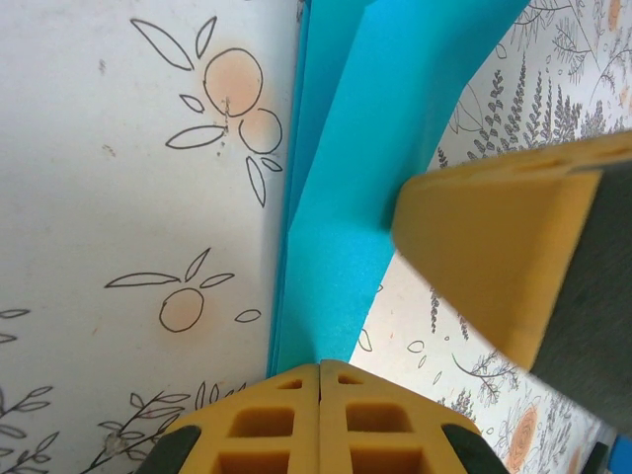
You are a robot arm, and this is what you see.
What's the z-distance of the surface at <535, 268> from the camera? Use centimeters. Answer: Looks like 6.3 cm.
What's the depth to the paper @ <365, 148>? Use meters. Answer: 0.089 m, roughly.
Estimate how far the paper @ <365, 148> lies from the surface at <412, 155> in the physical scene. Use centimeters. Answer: Around 1.9 cm.
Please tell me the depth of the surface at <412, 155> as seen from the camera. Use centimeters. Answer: The depth is 10.1 cm.
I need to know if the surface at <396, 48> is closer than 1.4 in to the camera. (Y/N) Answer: N
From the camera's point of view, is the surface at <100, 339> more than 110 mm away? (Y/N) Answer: N
